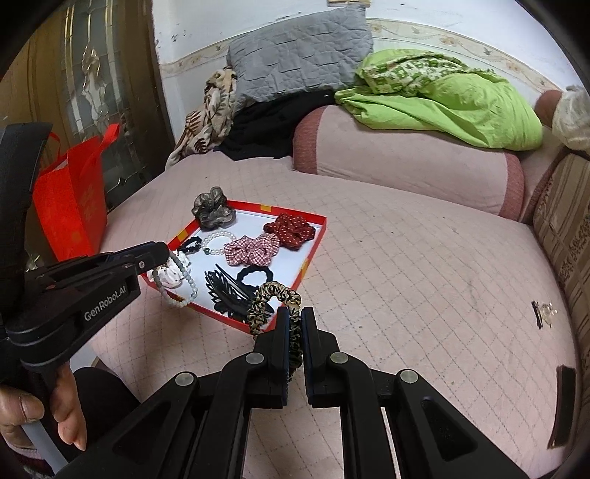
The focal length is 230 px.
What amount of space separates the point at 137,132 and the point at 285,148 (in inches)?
34.47

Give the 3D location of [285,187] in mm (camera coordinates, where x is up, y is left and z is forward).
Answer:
(181, 17, 601)

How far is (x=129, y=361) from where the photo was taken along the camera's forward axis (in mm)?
250

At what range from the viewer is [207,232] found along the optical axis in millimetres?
454

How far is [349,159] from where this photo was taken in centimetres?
62.1

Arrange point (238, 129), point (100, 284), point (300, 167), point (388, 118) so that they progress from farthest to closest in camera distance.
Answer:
point (238, 129) > point (300, 167) > point (388, 118) > point (100, 284)

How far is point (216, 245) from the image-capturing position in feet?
1.39

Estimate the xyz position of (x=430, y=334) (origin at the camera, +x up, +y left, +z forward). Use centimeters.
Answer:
(-11.5, -19.7, 26.4)

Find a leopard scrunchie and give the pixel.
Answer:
(273, 298)

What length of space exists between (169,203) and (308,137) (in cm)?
47.2

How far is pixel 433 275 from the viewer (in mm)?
344

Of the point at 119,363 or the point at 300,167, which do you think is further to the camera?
the point at 300,167

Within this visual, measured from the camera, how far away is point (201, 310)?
0.31 m

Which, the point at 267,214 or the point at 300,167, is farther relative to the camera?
the point at 300,167

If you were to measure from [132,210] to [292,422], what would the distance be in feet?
2.41

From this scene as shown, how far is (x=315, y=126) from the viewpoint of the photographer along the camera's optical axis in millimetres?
631

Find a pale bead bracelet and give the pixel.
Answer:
[177, 280]

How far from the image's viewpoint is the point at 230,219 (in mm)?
453

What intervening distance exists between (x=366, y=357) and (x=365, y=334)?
35mm
